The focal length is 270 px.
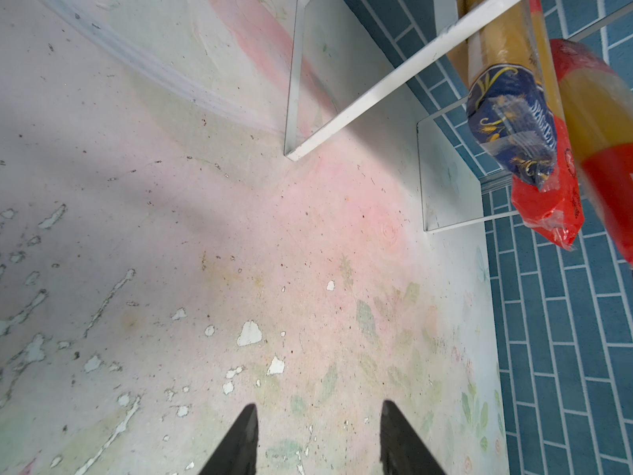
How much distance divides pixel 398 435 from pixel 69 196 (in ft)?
0.65

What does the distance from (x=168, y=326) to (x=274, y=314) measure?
3.21 inches

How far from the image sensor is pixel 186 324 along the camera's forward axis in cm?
17.8

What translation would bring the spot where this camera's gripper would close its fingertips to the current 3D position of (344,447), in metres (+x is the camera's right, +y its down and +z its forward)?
(0.028, 0.132, 0.154)

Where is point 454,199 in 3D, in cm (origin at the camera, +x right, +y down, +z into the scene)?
(30.0, -7.4, 58.6)

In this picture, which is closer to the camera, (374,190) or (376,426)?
(376,426)

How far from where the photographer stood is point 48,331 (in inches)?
5.34

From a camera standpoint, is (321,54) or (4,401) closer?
(4,401)

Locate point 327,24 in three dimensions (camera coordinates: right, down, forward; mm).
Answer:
(14, -261, 376)

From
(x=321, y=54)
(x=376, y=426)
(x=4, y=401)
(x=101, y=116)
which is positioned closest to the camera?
(x=4, y=401)

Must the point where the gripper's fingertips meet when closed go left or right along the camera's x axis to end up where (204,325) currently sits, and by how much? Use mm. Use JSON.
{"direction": "left", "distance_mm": 79}

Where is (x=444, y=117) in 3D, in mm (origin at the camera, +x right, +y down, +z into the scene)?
(290, -250, 625)

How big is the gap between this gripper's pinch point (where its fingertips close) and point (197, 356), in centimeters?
12.2

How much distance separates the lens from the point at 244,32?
0.28 metres

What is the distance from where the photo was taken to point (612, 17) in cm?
34.4

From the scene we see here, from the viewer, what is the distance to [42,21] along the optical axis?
0.17 meters

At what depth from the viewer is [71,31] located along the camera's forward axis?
0.18 meters

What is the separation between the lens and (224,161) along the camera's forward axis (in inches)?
8.94

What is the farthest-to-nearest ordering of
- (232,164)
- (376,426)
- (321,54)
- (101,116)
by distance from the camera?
1. (321,54)
2. (376,426)
3. (232,164)
4. (101,116)

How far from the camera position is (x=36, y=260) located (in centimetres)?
14.0

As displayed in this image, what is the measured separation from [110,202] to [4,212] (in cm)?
4.4

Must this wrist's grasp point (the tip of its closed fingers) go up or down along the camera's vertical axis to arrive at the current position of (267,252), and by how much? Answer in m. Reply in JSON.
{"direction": "up", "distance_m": 0.044}

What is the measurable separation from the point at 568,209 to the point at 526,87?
0.10 meters

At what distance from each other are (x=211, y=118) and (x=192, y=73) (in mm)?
35

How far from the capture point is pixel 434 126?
1.911 feet

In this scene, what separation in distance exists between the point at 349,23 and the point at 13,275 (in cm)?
46.6
